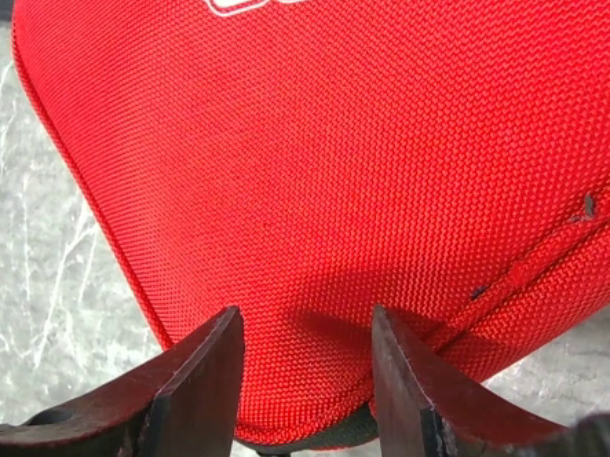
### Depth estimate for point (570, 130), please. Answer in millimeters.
110 mm

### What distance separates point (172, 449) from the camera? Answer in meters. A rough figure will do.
0.08 m

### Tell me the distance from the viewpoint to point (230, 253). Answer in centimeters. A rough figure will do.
16 cm

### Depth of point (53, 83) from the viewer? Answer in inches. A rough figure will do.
8 in

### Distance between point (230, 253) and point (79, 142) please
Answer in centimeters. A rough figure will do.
8 cm

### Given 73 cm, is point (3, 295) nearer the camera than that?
yes

